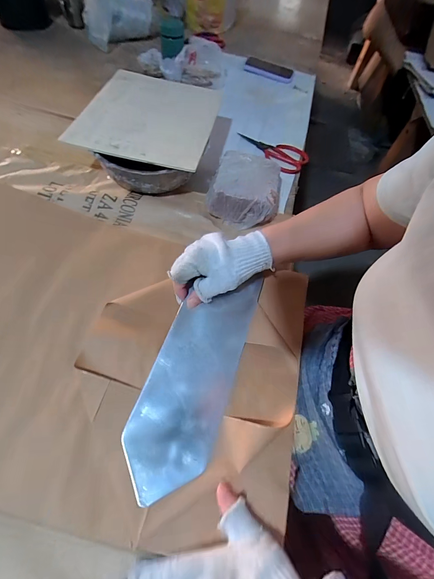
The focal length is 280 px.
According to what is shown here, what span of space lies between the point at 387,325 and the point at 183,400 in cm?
23.0

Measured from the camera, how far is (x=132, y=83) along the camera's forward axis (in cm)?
57.5

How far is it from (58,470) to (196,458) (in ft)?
0.46

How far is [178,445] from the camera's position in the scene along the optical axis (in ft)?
1.01

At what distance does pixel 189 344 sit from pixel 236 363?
0.217ft

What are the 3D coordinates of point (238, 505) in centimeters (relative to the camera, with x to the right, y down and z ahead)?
(2.1, 21.3, 27.8)

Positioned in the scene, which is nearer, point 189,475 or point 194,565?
point 194,565

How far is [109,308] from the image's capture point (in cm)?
36.9

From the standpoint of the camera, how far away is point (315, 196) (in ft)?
6.05

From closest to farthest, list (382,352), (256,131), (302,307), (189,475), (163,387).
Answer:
1. (382,352)
2. (189,475)
3. (163,387)
4. (302,307)
5. (256,131)

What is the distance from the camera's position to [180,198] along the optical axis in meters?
0.54

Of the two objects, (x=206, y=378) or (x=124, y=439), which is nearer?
(x=124, y=439)

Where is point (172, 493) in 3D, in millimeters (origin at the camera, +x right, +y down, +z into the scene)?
(-46, 209, 288)

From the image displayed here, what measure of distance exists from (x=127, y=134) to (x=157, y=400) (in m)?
0.45

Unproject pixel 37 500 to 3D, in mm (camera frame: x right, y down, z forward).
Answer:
(-174, 203, 270)

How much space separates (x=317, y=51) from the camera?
3.394ft

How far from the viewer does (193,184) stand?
1.771ft

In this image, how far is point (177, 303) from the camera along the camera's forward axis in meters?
0.39

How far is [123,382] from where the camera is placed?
12.89 inches

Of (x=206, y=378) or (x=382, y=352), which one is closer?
(x=382, y=352)

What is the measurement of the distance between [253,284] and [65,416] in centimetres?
28.6

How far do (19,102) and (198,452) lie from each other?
85.4cm

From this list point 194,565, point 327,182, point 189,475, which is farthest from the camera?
point 327,182
